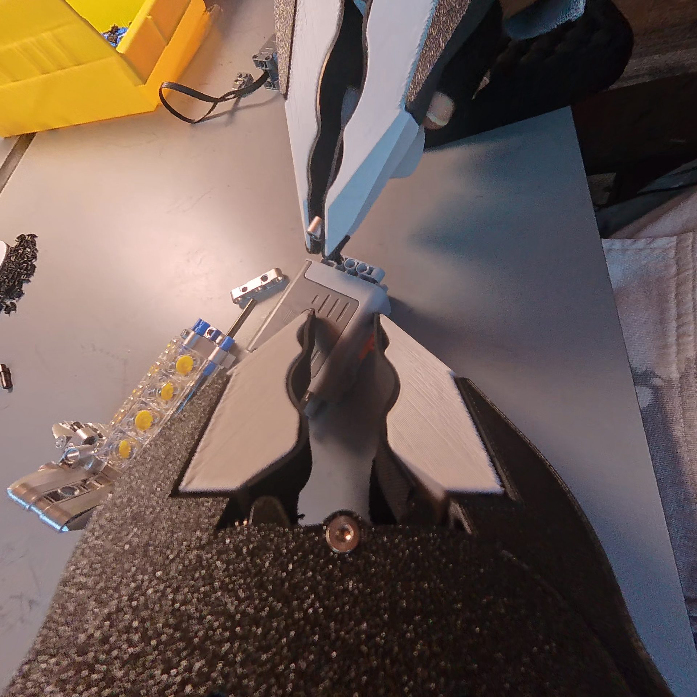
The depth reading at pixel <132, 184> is 289 millimetres.
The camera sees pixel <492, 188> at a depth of 193 millimetres.
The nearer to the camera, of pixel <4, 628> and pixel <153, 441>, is pixel <153, 441>.
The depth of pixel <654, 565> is 116 millimetres.
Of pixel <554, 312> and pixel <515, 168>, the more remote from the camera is pixel <515, 168>.
